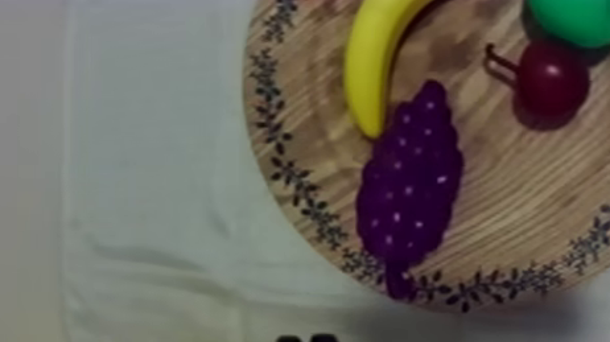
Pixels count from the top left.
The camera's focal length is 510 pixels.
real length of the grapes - 12.8 centimeters
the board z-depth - 29.5 centimeters
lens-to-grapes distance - 29.2 centimeters
